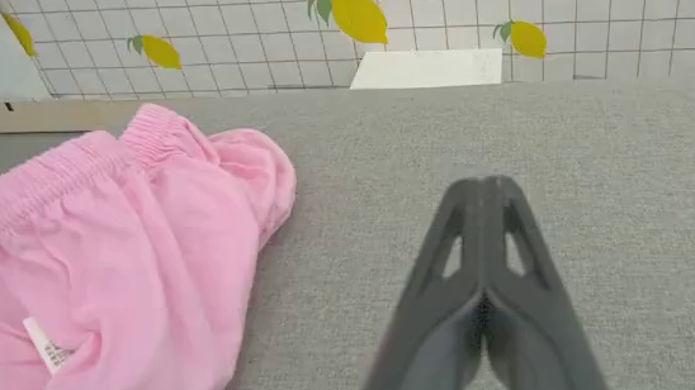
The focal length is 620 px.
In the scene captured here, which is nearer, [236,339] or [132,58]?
[236,339]

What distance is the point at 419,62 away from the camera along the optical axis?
3.086 feet

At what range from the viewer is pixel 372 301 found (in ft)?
0.965

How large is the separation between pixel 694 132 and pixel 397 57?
2.144 feet

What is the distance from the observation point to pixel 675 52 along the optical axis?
86.0cm

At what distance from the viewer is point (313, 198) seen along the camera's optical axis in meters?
0.366

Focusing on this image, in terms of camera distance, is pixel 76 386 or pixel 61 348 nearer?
pixel 76 386

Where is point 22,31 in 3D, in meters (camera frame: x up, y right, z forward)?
(0.275, -0.530, 1.097)

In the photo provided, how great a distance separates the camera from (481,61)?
90.9cm

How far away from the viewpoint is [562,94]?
1.343 feet

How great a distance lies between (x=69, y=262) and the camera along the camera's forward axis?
0.796ft

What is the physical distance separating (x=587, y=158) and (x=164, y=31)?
2.796ft

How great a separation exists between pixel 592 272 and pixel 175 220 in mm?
187

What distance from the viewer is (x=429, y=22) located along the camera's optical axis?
0.923 m

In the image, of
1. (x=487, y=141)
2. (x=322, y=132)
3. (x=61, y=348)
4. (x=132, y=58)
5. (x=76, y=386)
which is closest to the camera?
(x=76, y=386)

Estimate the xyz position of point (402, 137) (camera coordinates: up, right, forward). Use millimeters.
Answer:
(38, 36, 397)

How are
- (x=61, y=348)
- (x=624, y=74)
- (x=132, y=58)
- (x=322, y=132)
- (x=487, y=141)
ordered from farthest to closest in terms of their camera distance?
(x=132, y=58) > (x=624, y=74) > (x=322, y=132) > (x=487, y=141) > (x=61, y=348)

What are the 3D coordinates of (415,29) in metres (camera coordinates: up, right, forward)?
(0.258, 0.104, 0.937)

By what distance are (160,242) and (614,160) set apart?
24.0 centimetres

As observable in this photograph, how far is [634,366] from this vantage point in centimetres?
23.7

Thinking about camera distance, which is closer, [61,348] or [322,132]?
[61,348]

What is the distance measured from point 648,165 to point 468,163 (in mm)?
103

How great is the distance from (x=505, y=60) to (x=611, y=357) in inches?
29.85
